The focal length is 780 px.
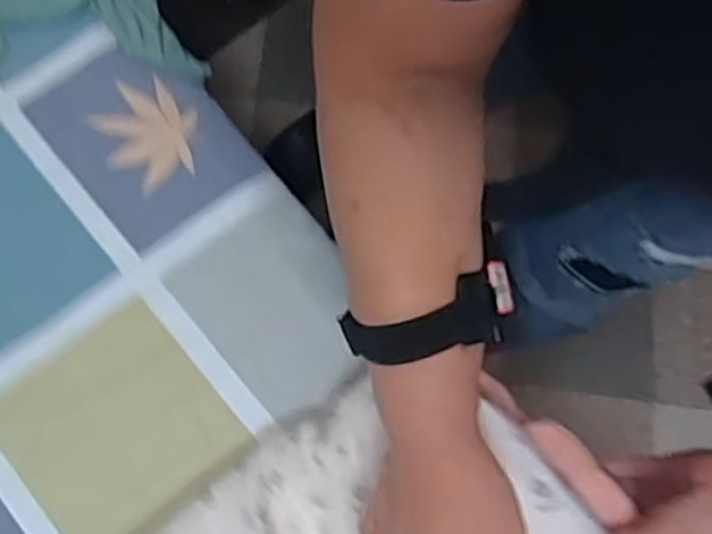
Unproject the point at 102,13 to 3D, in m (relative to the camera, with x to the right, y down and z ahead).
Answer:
(-0.239, -0.240, 0.706)

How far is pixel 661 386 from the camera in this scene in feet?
3.992

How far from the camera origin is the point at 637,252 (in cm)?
70.3

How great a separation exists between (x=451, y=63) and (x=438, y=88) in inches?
0.45

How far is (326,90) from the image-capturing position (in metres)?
0.351

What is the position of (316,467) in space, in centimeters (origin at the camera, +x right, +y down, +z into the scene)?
(-3.2, 14.4, 57.0)

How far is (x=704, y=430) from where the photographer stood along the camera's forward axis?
3.848 ft

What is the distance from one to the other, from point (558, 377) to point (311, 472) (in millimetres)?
730

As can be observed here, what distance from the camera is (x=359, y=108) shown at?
0.341 m

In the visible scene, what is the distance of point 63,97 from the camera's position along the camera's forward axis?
0.686m

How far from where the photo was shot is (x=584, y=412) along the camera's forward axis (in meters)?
1.214

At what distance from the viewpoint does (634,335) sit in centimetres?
121.0

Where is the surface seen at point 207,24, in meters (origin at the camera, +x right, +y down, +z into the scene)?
(-0.276, -0.445, 1.407)

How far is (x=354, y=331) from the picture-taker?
41.7 cm
